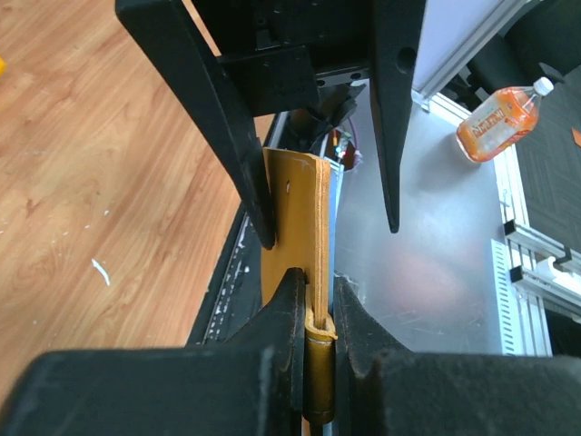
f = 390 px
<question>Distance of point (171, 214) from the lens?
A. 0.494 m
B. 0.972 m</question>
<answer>A.</answer>
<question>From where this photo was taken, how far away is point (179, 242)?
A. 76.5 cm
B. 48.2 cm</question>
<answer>B.</answer>
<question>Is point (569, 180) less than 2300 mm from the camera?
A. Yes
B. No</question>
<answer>B.</answer>
